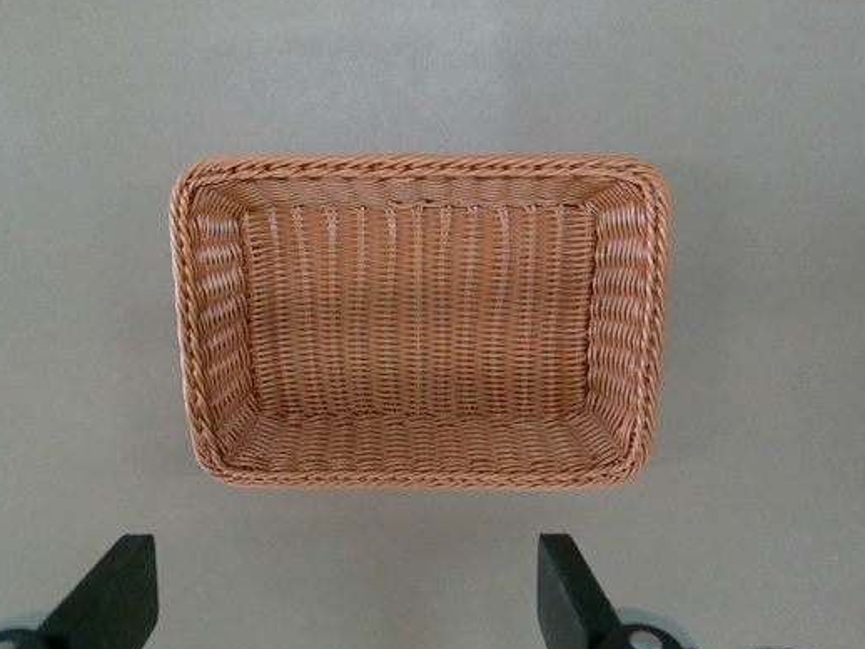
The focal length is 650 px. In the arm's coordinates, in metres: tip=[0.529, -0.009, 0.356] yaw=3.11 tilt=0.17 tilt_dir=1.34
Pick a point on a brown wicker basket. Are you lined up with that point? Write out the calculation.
Brown wicker basket: pixel (418, 169)
Going straight down, the gripper lands at: (390, 271)
Gap right in the picture ≈ 0.020 m
Gap up in the picture ≈ 0.081 m
Picture right, in the arm's axes = (cos(yaw), sin(yaw)) = (cos(3.11), sin(3.11)) = (-1.000, 0.032)
Picture up, in the arm's axes = (-sin(yaw), cos(yaw)) = (-0.032, -1.000)
Move = gap right × picture right + gap up × picture up = 0.020 × (-1.000, 0.032) + 0.081 × (-0.032, -1.000) = (-0.023, -0.080) m
New position = tip + move = (0.529, -0.009) + (-0.023, -0.080) = (0.506, -0.089) m
Length of the move = √((-0.023)² + (-0.080)²) = 0.083 m
Lined up (within 0.02 m)? 0.083 ≥ 0.02, so no
